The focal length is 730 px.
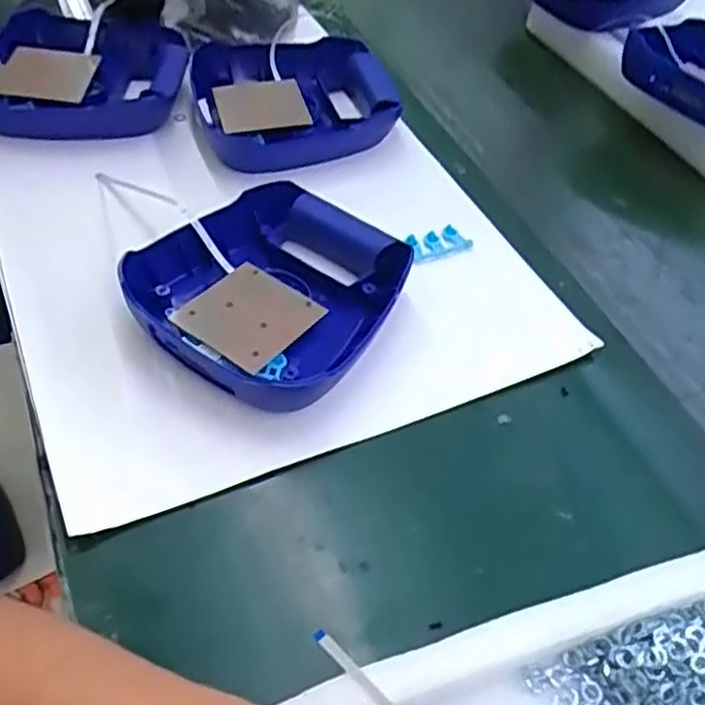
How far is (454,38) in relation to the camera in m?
1.57

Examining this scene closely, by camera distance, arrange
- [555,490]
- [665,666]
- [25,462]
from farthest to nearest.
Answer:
1. [25,462]
2. [555,490]
3. [665,666]

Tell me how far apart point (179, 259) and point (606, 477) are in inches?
13.02

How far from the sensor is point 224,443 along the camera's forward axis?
0.73 m

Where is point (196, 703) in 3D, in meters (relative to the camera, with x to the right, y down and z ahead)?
(-0.065, 0.146, 0.303)

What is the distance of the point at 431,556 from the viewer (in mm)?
420

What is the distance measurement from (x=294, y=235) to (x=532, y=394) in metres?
0.21

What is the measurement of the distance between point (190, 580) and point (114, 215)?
0.36 metres

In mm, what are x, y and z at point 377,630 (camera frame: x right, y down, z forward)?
(14, 149, 391)

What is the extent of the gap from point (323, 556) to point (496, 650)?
0.366 feet

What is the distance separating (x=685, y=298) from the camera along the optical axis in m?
0.58

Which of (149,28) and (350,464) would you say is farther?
(149,28)

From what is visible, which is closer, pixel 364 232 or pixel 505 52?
pixel 364 232

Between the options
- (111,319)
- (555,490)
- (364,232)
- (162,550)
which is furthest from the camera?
(111,319)

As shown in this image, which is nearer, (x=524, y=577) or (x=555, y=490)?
(x=524, y=577)

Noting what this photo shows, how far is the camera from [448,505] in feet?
1.44

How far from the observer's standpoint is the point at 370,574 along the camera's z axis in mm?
413

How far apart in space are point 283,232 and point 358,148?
0.15 meters

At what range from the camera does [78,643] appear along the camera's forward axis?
1.078 feet

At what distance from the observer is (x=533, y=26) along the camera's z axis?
0.84m

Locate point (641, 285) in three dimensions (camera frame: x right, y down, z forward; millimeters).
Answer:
(234, -54, 588)

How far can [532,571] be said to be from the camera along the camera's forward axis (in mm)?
419

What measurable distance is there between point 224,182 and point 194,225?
4.45 inches
